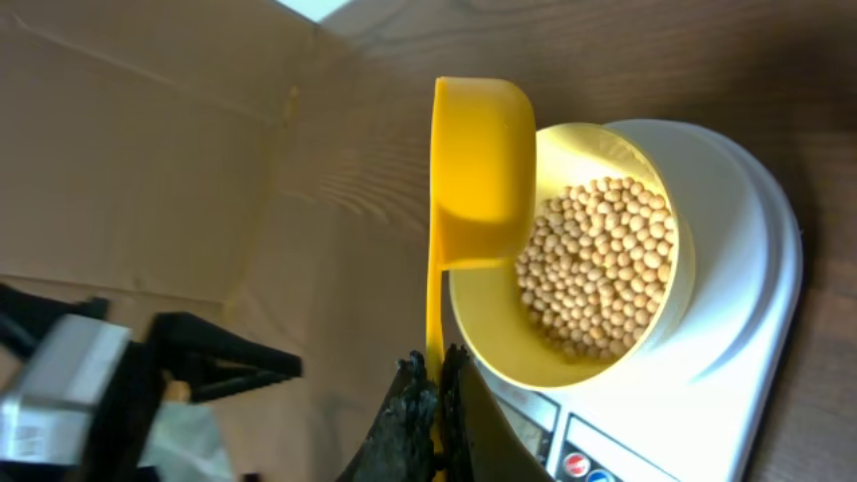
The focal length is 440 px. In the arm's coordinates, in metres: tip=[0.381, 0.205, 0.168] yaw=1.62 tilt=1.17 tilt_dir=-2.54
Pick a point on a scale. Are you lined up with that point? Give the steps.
Scale: at (656, 426)
Where the gripper would land if lowered vertically: (708, 427)
Offset right in the image ≈ -0.021 m
Offset up in the image ≈ 0.001 m
Image right, in the arm's axes = (cos(yaw), sin(yaw)) = (cos(1.62), sin(1.62)) = (-0.049, 0.999)
Image up, in the arm's axes = (-sin(yaw), cos(yaw)) = (-0.999, -0.049)
Move = offset right × image right + offset up × image up = -0.021 × (-0.049, 0.999) + 0.001 × (-0.999, -0.049) = (0.000, -0.021) m
Goal = tip + move = (0.381, 0.205) + (0.000, -0.021) = (0.381, 0.184) m
Distance to move = √(0.000² + (-0.021)²) = 0.021 m
Lined up (within 0.02 m)? 0.021 ≥ 0.02, so no
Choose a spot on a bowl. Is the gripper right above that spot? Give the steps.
Bowl: at (584, 153)
Where the gripper would land if lowered vertically: (708, 427)
Offset right in the image ≈ -0.001 m
Offset up in the image ≈ 0.114 m
Image right, in the arm's axes = (cos(yaw), sin(yaw)) = (cos(1.62), sin(1.62)) = (-0.049, 0.999)
Image up, in the arm's axes = (-sin(yaw), cos(yaw)) = (-0.999, -0.049)
Move = offset right × image right + offset up × image up = -0.001 × (-0.049, 0.999) + 0.114 × (-0.999, -0.049) = (-0.114, -0.007) m
Goal = tip + move = (0.381, 0.205) + (-0.114, -0.007) = (0.267, 0.198) m
Distance to move = √((-0.114)² + (-0.007)²) = 0.114 m
Lined up (within 0.02 m)? 0.114 ≥ 0.02, so no
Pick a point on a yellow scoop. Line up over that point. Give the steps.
Yellow scoop: at (484, 122)
Where the gripper would land if lowered vertically: (708, 427)
Offset right in the image ≈ 0.020 m (measured in the arm's xy plane; from this camera angle, the point appears left of the landing spot)
Offset up in the image ≈ 0.067 m
Image right, in the arm's axes = (cos(yaw), sin(yaw)) = (cos(1.62), sin(1.62)) = (-0.049, 0.999)
Image up, in the arm's axes = (-sin(yaw), cos(yaw)) = (-0.999, -0.049)
Move = offset right × image right + offset up × image up = 0.020 × (-0.049, 0.999) + 0.067 × (-0.999, -0.049) = (-0.068, 0.017) m
Goal = tip + move = (0.381, 0.205) + (-0.068, 0.017) = (0.313, 0.222) m
Distance to move = √((-0.068)² + 0.017²) = 0.070 m
Lined up to begin with (within 0.02 m)? 0.070 ≥ 0.02, so no
